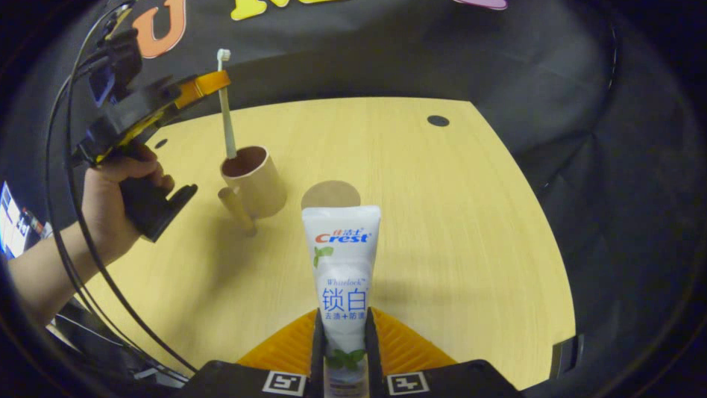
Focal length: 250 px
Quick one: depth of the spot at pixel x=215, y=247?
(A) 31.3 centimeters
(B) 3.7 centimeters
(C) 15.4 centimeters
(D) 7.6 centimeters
(A)

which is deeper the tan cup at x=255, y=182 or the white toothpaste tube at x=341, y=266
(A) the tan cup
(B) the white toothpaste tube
(A)

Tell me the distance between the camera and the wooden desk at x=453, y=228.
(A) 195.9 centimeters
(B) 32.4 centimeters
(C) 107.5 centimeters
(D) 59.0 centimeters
(B)

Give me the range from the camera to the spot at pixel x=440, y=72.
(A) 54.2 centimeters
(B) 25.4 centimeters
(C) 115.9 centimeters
(A)

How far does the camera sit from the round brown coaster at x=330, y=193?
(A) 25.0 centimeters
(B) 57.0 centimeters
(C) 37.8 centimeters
(C)

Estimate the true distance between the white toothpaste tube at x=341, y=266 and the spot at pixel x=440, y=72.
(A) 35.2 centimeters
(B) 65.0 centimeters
(B)

